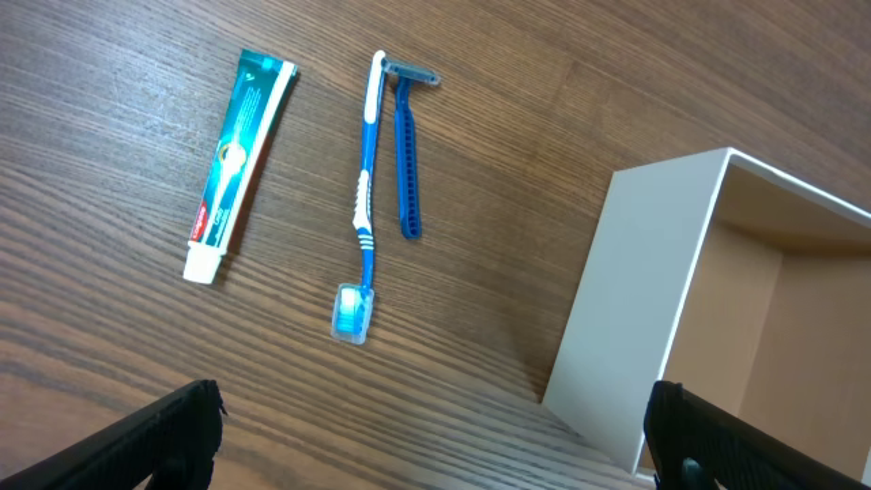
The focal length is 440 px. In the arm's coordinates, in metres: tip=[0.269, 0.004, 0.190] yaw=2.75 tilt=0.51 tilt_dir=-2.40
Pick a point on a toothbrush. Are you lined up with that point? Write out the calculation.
Toothbrush: at (355, 298)
Spot straight below the gripper: (364, 298)
Offset right in the image ~ -0.007 m
Offset up in the image ~ 0.000 m
Image right, in the arm's axes = (cos(yaw), sin(yaw)) = (cos(2.75), sin(2.75)) = (-0.924, 0.382)
Image up, in the arm's axes = (-sin(yaw), cos(yaw)) = (-0.382, -0.924)
Move = offset right * image right + offset up * image up = -0.007 * (-0.924, 0.382) + 0.000 * (-0.382, -0.924) = (0.006, -0.003) m
Goal = tip + move = (0.269, 0.004) + (0.006, -0.003) = (0.275, 0.001) m
Length of the move = sqrt(0.006**2 + (-0.003)**2) = 0.007 m
Lined up (within 0.02 m)? 0.007 < 0.02, so yes
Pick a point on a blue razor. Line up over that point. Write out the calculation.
Blue razor: at (413, 74)
Spot straight below the gripper: (364, 298)
Offset right in the image ~ 0.028 m
Offset up in the image ~ 0.146 m
Image right, in the arm's axes = (cos(yaw), sin(yaw)) = (cos(2.75), sin(2.75)) = (-0.924, 0.382)
Image up, in the arm's axes = (-sin(yaw), cos(yaw)) = (-0.382, -0.924)
Move = offset right * image right + offset up * image up = 0.028 * (-0.924, 0.382) + 0.146 * (-0.382, -0.924) = (-0.082, -0.124) m
Goal = tip + move = (0.269, 0.004) + (-0.082, -0.124) = (0.187, -0.120) m
Length of the move = sqrt((-0.082)**2 + (-0.124)**2) = 0.149 m
Lined up before moving (within 0.02 m)? 0.149 >= 0.02, so no
